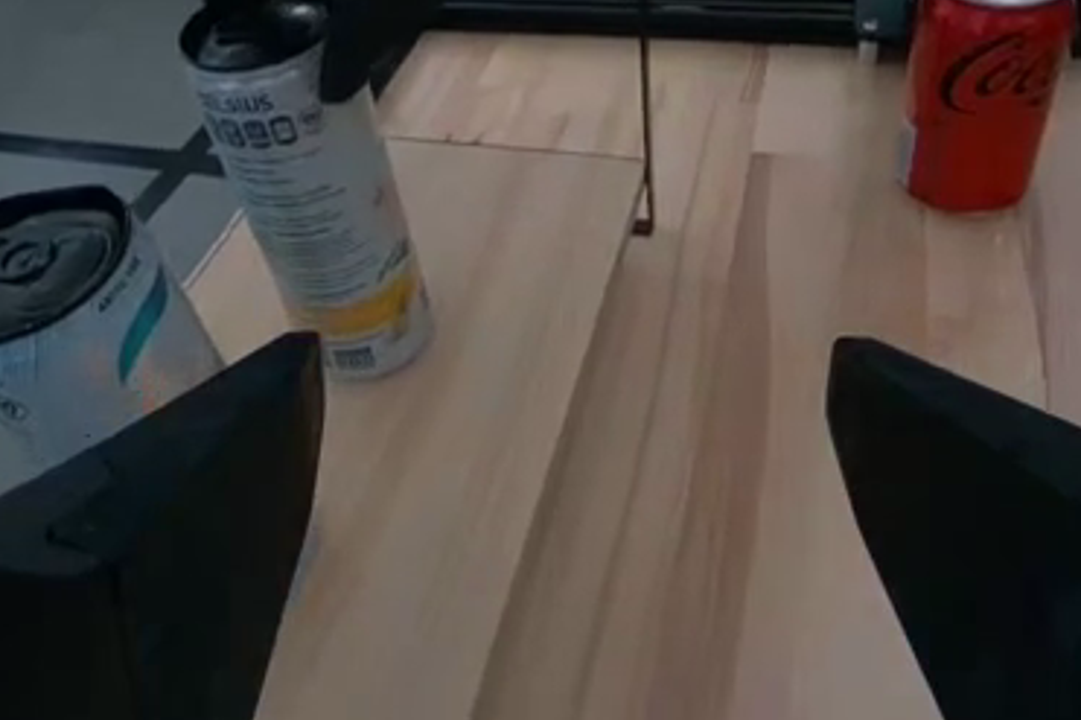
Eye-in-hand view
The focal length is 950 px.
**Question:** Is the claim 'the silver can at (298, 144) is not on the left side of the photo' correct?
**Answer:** No.

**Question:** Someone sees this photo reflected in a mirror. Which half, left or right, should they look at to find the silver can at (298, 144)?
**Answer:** Right.

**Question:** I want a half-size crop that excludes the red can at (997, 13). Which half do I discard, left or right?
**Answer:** Right.

